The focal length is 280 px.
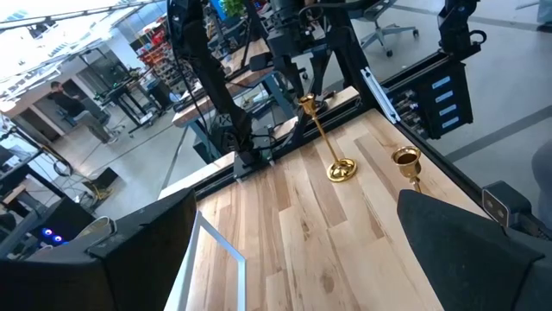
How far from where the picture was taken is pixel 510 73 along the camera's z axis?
178.0 centimetres

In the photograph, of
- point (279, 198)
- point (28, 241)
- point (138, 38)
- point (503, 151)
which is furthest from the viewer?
point (138, 38)

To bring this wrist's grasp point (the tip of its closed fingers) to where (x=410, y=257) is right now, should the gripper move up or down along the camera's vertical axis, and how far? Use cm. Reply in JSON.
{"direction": "down", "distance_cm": 12.5}

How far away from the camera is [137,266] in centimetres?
6.5

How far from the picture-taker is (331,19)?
60.4 centimetres

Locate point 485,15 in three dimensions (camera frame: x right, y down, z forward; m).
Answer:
(1.870, -1.280, 2.490)

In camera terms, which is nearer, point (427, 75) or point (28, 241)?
point (427, 75)

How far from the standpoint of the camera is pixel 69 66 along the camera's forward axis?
179.35 inches

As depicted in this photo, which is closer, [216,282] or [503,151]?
[216,282]

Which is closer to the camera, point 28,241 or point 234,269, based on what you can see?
point 234,269

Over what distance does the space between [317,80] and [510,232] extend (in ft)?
1.622

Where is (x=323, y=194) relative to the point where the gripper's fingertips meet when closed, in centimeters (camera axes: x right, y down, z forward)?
(8.7, 5.9, 48.2)

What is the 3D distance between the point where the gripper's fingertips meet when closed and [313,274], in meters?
0.394

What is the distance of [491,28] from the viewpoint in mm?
2286

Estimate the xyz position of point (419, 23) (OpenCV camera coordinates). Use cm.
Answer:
(153.9, -145.6, 300.4)

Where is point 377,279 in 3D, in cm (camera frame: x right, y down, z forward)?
(14.4, 17.6, 40.2)

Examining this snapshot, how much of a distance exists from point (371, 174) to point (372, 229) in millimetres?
132

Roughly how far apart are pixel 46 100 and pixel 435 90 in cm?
567.6

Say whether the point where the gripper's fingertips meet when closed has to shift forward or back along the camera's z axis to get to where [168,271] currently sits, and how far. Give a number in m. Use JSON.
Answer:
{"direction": "back", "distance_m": 0.029}

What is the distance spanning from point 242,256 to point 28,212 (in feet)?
12.480

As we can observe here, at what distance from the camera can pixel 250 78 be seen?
5.339 ft

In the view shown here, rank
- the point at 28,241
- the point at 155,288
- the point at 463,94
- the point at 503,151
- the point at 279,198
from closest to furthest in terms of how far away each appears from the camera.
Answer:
the point at 155,288
the point at 279,198
the point at 463,94
the point at 503,151
the point at 28,241

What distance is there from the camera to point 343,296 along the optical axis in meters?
0.407

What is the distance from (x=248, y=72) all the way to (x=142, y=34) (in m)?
4.002

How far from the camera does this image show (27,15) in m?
3.939

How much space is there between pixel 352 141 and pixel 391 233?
28.4cm

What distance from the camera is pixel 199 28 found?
0.597 metres
